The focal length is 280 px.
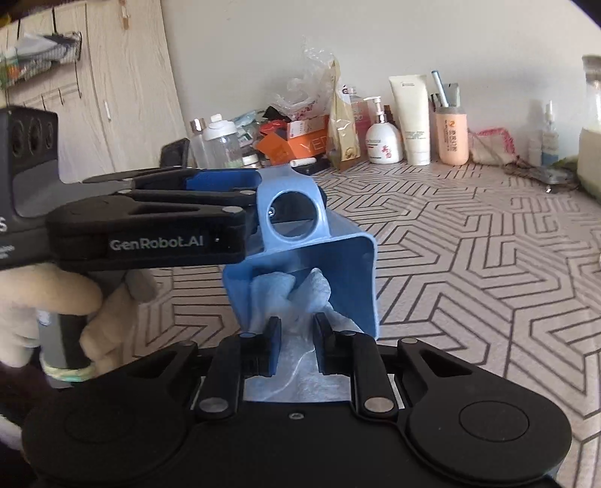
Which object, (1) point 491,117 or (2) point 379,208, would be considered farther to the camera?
(1) point 491,117

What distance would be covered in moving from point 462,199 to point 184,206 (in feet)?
1.099

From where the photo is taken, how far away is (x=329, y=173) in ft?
1.745

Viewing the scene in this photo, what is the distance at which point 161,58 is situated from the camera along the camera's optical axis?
34.77 inches

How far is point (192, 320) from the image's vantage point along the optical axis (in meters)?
0.210

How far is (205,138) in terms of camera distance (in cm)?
57.7

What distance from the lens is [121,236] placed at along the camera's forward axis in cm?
8.2

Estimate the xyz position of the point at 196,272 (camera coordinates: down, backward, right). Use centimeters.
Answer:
(1.2, -28.3, -10.5)

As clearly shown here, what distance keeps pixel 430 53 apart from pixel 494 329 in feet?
1.946

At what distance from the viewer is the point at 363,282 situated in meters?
0.142

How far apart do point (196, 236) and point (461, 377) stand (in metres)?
0.093

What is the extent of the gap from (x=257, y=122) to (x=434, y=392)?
72.5 centimetres

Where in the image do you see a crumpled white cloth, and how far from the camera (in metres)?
[317,292], 0.134 metres

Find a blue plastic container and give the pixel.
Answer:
(349, 263)

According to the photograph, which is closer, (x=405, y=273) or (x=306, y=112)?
(x=405, y=273)

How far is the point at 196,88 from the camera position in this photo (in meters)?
0.924

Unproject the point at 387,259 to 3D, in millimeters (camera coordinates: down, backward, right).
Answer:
(-2, -229, 78)

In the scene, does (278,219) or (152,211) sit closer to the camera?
(152,211)

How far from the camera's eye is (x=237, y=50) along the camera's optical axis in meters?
0.723
